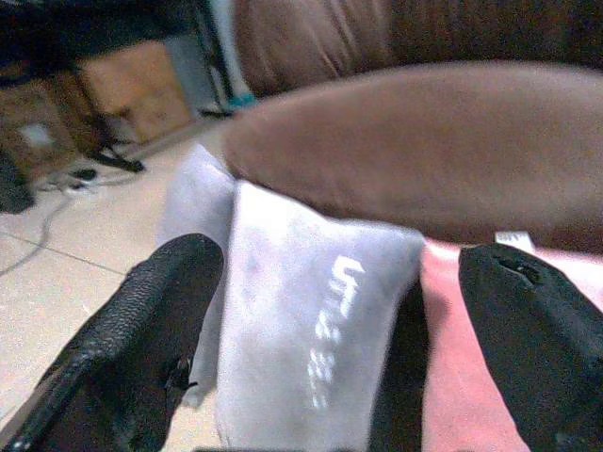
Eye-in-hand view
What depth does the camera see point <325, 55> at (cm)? 78.7 centimeters
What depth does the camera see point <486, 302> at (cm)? 8.8 centimeters
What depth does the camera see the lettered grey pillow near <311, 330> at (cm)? 36.9 centimeters
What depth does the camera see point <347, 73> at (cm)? 82.6 centimeters
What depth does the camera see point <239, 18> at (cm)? 72.8 centimeters
